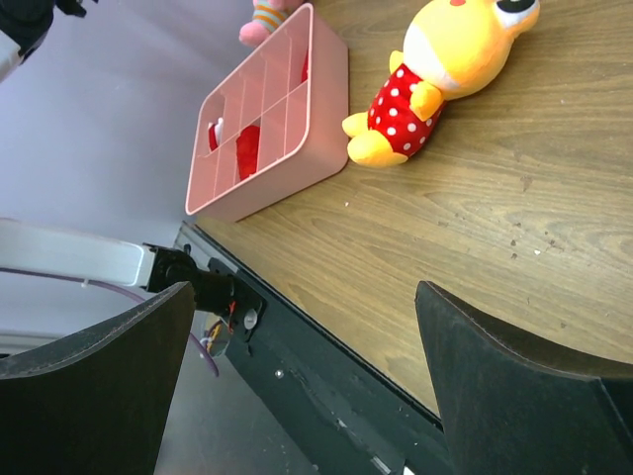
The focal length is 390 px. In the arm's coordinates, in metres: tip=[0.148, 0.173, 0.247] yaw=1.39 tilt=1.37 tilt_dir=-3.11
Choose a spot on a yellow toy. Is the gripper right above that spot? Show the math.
Yellow toy: pixel (458, 40)
Going straight down, the gripper lands at: (531, 346)
Gap right in the image: about 0.025 m, after correcting for the viewing angle (in raw pixels, the point is left of the landing spot)
Gap up in the image: about 0.241 m
Image right, in the arm's axes = (cos(yaw), sin(yaw)) = (cos(1.39), sin(1.39)) = (0.180, 0.984)
Image up, in the arm's axes = (-sin(yaw), cos(yaw)) = (-0.984, 0.180)
Move = gap right * image right + gap up * image up = 0.025 * (0.180, 0.984) + 0.241 * (-0.984, 0.180) = (-0.233, 0.068) m
New position = tip + move = (0.148, 0.173) + (-0.233, 0.068) = (-0.085, 0.241) m
Length of the move = sqrt((-0.233)^2 + 0.068^2) = 0.243 m
Lined up (within 0.02 m)? 0.243 >= 0.02, so no
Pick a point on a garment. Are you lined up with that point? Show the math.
Garment: pixel (392, 118)
Going straight down, the gripper lands at: (531, 346)
Gap right in the image: about -0.058 m
Gap up in the image: about 0.219 m
Image right, in the arm's axes = (cos(yaw), sin(yaw)) = (cos(1.39), sin(1.39)) = (0.180, 0.984)
Image up, in the arm's axes = (-sin(yaw), cos(yaw)) = (-0.984, 0.180)
Move = gap right * image right + gap up * image up = -0.058 * (0.180, 0.984) + 0.219 * (-0.984, 0.180) = (-0.226, -0.018) m
New position = tip + move = (0.148, 0.173) + (-0.226, -0.018) = (-0.078, 0.155) m
Length of the move = sqrt((-0.226)^2 + (-0.018)^2) = 0.227 m
Lined up (within 0.02 m)? 0.227 >= 0.02, so no
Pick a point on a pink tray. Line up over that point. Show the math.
Pink tray: pixel (300, 152)
Going straight down, the gripper lands at: (531, 346)
Gap right in the image: about -0.177 m
Gap up in the image: about 0.233 m
Image right, in the arm's axes = (cos(yaw), sin(yaw)) = (cos(1.39), sin(1.39)) = (0.180, 0.984)
Image up, in the arm's axes = (-sin(yaw), cos(yaw)) = (-0.984, 0.180)
Move = gap right * image right + gap up * image up = -0.177 * (0.180, 0.984) + 0.233 * (-0.984, 0.180) = (-0.261, -0.132) m
New position = tip + move = (0.148, 0.173) + (-0.261, -0.132) = (-0.113, 0.041) m
Length of the move = sqrt((-0.261)^2 + (-0.132)^2) = 0.292 m
Lined up to begin with (within 0.02 m)? 0.292 >= 0.02, so no
